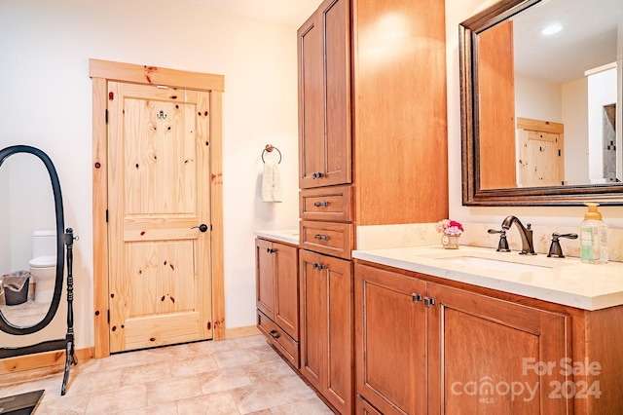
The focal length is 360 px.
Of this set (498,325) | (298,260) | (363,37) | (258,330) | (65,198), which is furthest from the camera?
(258,330)

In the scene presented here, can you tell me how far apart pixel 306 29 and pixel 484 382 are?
2.04 m

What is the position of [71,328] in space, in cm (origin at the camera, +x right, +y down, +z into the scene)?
(-167, 84, 251)

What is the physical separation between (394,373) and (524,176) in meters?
1.04

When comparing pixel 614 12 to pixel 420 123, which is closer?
pixel 614 12

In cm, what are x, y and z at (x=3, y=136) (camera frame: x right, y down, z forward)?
(-218, -50, 256)

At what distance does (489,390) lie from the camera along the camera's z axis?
3.43 ft

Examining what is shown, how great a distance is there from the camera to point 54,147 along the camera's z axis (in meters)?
2.68

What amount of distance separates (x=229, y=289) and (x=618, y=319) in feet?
9.19

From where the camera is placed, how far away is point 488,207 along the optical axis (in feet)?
5.94

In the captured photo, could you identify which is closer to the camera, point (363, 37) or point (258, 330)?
point (363, 37)

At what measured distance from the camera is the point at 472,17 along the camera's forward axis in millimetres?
1829

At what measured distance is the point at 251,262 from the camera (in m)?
3.30

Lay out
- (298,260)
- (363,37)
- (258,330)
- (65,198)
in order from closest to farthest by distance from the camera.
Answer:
1. (363,37)
2. (298,260)
3. (65,198)
4. (258,330)

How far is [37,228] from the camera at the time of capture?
2609 mm

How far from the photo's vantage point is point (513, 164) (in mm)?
1704

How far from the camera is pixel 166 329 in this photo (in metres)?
3.00

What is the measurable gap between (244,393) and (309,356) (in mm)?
481

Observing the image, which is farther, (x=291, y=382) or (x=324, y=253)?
(x=291, y=382)

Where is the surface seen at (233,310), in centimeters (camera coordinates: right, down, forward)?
(-70, 92, 322)

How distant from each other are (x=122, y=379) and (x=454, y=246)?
2.30 meters

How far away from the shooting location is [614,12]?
131 centimetres

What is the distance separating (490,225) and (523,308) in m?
0.92
